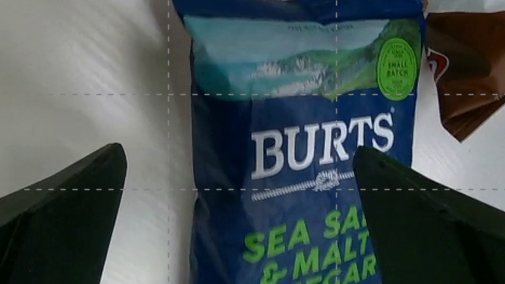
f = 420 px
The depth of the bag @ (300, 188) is 7 inches.
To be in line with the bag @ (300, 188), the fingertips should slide 1 inch to the right.
